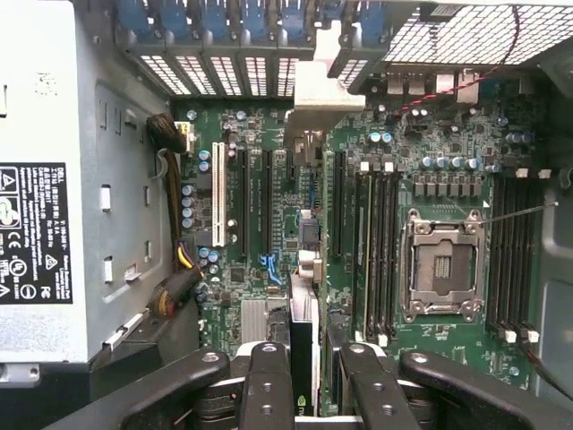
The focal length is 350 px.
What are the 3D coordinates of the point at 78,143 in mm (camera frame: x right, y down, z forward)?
(-92, -34, 156)

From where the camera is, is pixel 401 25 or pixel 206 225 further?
pixel 206 225

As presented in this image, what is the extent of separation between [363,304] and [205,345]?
14.4 centimetres

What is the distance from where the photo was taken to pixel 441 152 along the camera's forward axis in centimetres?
30.6

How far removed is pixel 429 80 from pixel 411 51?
0.053 metres

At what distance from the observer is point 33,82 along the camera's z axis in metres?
0.152

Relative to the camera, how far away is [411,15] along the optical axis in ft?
0.629

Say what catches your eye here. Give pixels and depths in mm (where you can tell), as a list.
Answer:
- empty processor socket [444,267]: 312 mm
- gpu [304,269]

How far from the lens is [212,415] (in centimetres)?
9.4

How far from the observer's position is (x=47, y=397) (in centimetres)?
16.3

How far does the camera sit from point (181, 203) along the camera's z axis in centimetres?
29.7

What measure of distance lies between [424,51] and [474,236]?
163mm

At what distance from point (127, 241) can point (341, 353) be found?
15.6cm

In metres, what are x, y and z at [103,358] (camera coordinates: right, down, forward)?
(-0.091, 0.069, 0.174)

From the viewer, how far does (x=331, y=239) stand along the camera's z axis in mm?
306

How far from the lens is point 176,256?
0.294m

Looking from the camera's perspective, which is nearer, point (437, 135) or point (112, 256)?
point (112, 256)

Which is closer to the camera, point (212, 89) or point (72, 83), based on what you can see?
point (72, 83)
